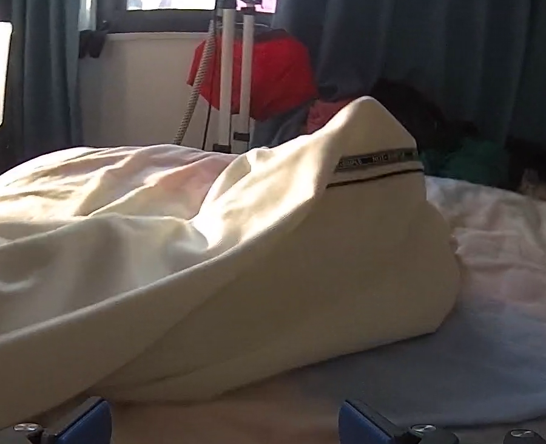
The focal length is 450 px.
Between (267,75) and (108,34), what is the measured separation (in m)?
0.82

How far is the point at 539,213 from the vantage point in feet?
2.41

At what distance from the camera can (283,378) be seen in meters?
0.30

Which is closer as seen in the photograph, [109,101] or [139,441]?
[139,441]

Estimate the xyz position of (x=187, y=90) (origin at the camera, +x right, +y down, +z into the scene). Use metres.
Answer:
(-0.343, -0.558, 1.823)

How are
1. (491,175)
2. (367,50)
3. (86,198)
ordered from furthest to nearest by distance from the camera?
(367,50)
(491,175)
(86,198)

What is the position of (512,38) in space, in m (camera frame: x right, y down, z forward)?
(0.964, -0.772, 1.544)

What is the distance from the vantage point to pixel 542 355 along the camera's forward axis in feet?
1.19

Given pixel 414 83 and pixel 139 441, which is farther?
pixel 414 83

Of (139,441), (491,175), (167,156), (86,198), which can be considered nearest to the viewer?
(139,441)

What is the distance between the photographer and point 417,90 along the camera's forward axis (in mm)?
1663

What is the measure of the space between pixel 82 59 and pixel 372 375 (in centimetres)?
192.0

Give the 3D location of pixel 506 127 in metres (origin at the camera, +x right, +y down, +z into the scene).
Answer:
(0.942, -0.414, 1.645)

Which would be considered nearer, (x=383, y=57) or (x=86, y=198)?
(x=86, y=198)

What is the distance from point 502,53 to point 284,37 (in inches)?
35.07

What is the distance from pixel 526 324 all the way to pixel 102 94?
186.2cm

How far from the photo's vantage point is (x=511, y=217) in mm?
689

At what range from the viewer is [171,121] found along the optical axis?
1868 mm

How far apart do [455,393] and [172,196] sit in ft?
1.33

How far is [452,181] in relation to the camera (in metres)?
0.77

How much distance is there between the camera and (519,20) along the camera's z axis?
59.09 inches

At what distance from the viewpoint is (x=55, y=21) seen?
163.7 centimetres

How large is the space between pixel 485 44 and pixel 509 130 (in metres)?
0.36
